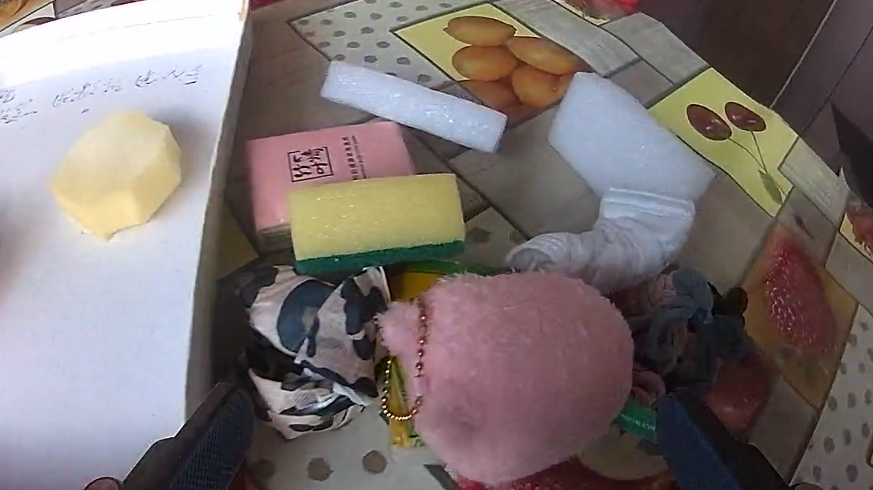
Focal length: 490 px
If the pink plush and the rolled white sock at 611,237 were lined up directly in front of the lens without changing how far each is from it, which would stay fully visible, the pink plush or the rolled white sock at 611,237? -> The pink plush
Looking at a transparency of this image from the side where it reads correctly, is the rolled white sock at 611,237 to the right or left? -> Right
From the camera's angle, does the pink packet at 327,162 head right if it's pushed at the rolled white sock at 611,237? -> Yes
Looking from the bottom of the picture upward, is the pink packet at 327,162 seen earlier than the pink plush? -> No
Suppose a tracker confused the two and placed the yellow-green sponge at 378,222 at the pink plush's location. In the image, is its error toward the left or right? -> Right
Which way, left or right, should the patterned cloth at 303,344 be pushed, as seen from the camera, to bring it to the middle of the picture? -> Right
